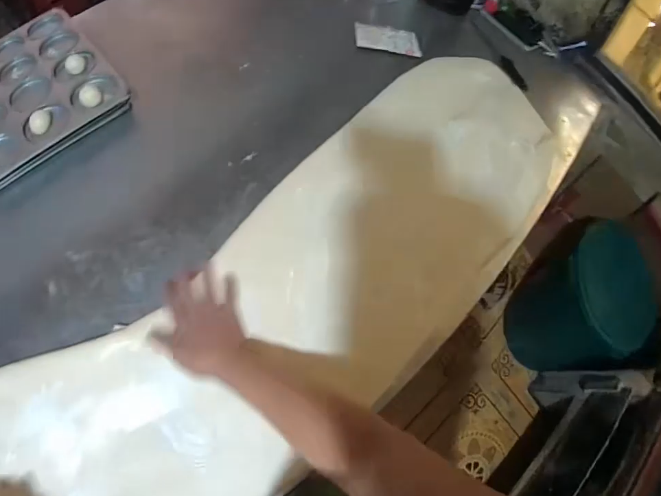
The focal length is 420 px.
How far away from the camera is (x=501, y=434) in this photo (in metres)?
1.484

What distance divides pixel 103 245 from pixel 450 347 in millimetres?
1282

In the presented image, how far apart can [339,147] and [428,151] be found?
171 millimetres

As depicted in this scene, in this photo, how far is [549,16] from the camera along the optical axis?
114.9cm

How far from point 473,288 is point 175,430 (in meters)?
0.555

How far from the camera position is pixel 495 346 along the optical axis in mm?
1566

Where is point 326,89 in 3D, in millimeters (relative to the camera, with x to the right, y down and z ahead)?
(3, -455, 1166)

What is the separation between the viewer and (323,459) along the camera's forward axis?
419 millimetres

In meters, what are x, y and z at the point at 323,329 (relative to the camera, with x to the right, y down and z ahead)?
(-0.009, 0.121, 0.624)

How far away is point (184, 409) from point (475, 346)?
1.280 m

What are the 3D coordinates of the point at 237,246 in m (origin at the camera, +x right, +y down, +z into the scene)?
(-0.148, -0.003, 0.664)

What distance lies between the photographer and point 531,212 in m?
0.831

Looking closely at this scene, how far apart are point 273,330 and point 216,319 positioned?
0.086m

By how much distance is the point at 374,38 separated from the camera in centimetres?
95.5

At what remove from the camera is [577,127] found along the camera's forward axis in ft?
3.458

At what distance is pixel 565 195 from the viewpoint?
1562mm

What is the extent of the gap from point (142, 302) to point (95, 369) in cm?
13.2

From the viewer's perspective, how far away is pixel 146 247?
2.139 feet
